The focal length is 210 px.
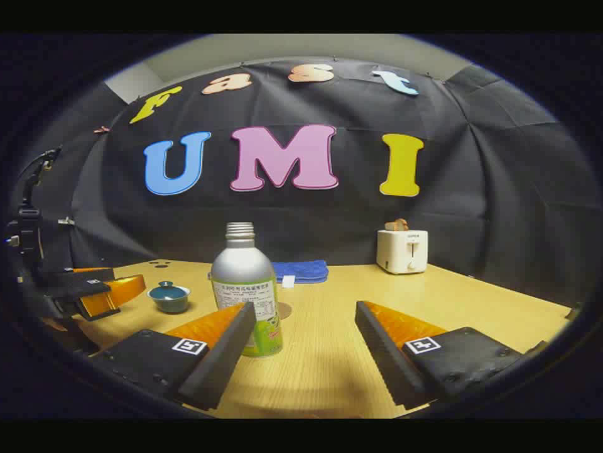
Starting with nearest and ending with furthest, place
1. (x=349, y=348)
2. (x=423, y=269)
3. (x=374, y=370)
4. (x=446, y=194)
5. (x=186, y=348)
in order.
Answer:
(x=186, y=348), (x=374, y=370), (x=349, y=348), (x=423, y=269), (x=446, y=194)

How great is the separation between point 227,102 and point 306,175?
1.524 ft

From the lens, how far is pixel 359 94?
0.579 meters

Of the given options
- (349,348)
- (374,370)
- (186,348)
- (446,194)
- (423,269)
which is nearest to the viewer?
(186,348)

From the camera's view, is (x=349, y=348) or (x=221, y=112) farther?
(x=221, y=112)

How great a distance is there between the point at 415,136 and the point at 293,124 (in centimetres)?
45.4

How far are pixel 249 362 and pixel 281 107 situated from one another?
0.789 metres

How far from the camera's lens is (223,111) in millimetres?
595

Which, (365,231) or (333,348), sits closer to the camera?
(333,348)

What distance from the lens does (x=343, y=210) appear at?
0.675 metres

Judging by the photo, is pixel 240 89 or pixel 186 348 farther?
pixel 240 89

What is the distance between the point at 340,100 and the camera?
587 millimetres

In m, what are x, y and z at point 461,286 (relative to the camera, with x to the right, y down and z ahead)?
(0.391, 0.163, 0.350)

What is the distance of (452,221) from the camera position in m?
0.615

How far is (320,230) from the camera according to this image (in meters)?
0.691

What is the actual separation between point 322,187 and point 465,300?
0.556 meters

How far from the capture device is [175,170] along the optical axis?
607 millimetres

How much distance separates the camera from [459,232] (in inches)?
24.30

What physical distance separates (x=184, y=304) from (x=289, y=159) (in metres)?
0.561

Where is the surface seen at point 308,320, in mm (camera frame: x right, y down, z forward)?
(11, 176, 298)

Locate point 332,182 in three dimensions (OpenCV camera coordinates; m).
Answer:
(0.103, -0.166, 0.647)

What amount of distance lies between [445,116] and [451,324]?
87.6 centimetres

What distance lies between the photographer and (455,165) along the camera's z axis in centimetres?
58.2
